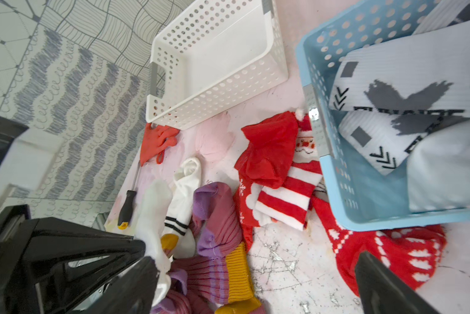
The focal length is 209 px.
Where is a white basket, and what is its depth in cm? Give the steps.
Position in the image: (222, 7)
Edge pixels: (187, 7), (235, 105)
Span in the image = sqrt((235 - 187)^2 + (105 - 7)^2) = 109 px
True span ≈ 22.4 cm
Depth = focal length * true span / span in the image = 209 * 22.4 / 109 = 43.0 cm
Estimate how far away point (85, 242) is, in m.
0.168
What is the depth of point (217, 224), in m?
0.331
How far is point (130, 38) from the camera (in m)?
0.510
